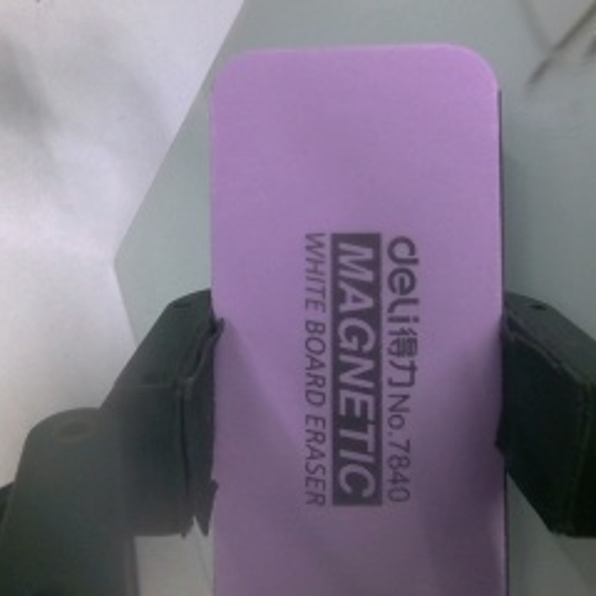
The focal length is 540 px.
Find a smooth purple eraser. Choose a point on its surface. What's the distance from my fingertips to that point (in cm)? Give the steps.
Where the fingertips would meet: at (347, 329), depth ~ 11.2 cm
Smooth purple eraser: at (358, 242), depth ~ 8.8 cm
Ahead = object depth - fingertip depth = 8.8 - 11.2 = -2.4 cm
Right of the fingertips ~ 0.0 cm
Down from the fingertips ~ -1.6 cm
Straight-line distance = sqrt(ahead**2 + right**2 + down**2) = sqrt((-2.4)**2 + 0.0**2 + (-1.6)**2) = 2.9 cm
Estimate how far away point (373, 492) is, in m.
0.09
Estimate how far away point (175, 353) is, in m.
0.08
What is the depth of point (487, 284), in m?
0.09
